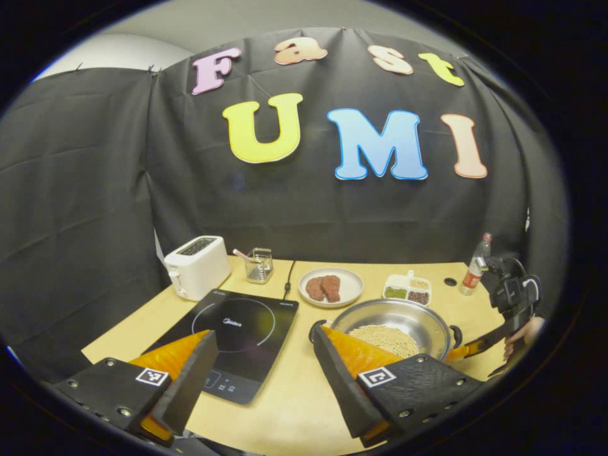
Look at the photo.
| viewer distance to the point at (216,216) | 0.85 m |
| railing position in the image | not in the image |
